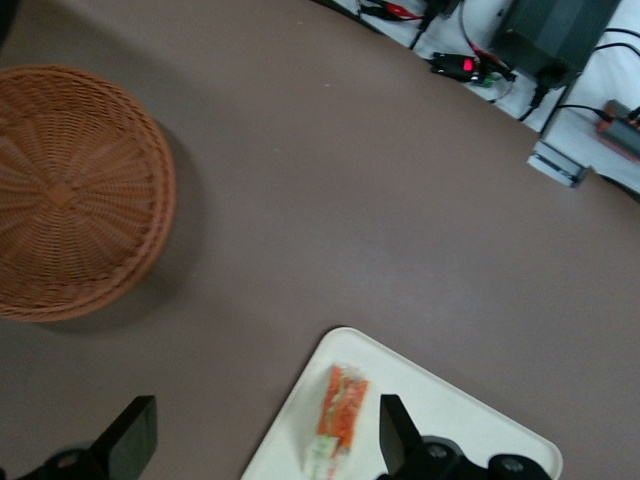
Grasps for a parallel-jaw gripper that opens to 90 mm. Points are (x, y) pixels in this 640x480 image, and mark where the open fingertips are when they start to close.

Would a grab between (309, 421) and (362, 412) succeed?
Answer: Yes

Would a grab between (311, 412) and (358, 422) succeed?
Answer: Yes

